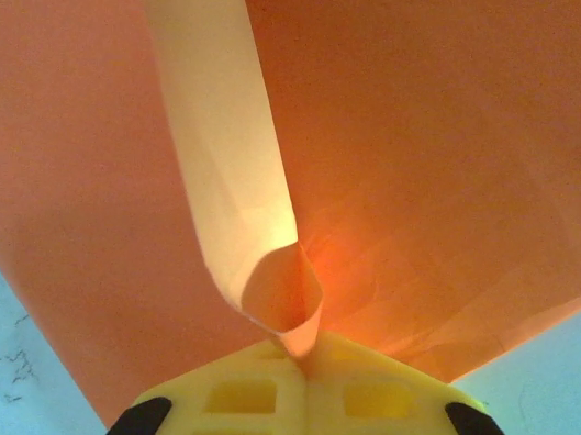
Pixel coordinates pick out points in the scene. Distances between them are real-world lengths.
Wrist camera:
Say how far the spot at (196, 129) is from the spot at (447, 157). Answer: ~57 mm
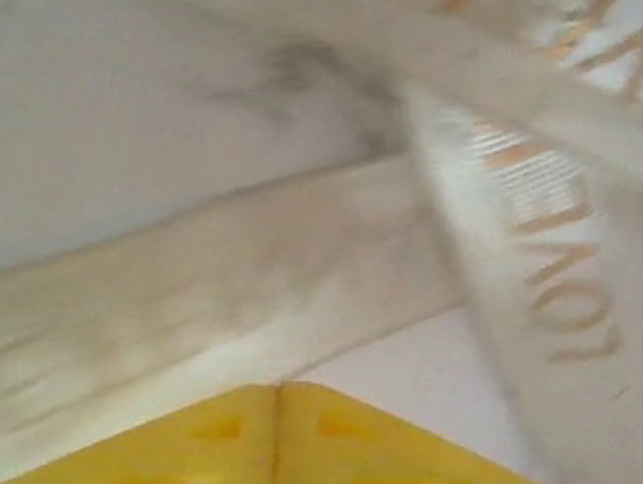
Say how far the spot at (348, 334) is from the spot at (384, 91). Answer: ~32 mm
